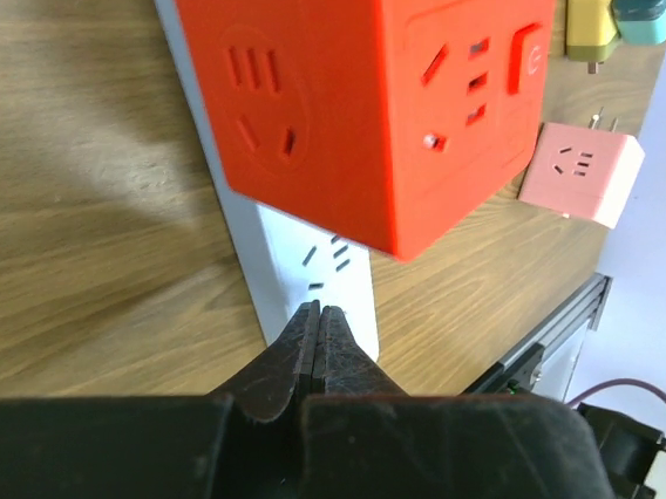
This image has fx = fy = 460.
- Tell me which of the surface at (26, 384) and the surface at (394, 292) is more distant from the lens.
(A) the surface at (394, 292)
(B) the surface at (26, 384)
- A
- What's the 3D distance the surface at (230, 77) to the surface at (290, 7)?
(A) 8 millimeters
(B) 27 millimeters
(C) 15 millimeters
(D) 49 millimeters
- B
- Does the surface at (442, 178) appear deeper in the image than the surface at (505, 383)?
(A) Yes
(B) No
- B
